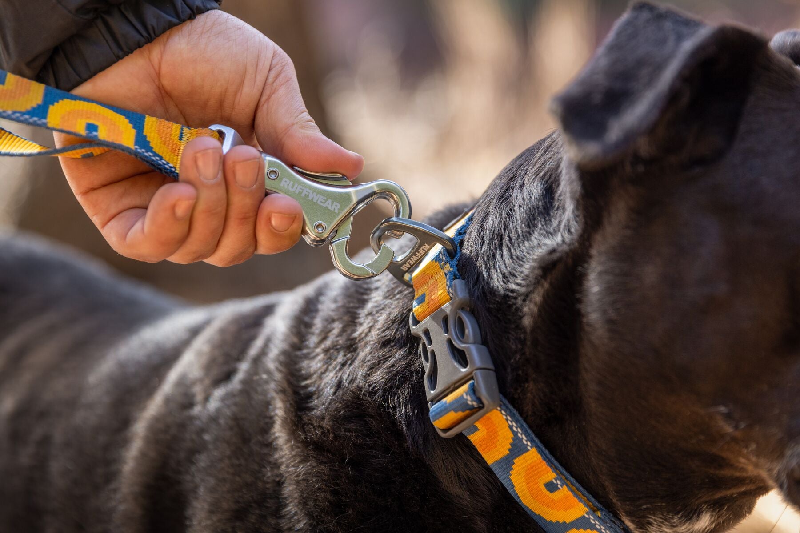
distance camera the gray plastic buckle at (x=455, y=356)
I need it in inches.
Estimated at 16.7 inches.

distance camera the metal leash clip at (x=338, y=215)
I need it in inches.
Estimated at 18.1 inches.

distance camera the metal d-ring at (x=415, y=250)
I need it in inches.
Estimated at 18.0 inches.

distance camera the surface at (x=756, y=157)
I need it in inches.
Estimated at 15.5 inches.

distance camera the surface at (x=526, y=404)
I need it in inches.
Estimated at 17.1 inches.

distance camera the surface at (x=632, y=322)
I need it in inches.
Estimated at 16.0 inches.

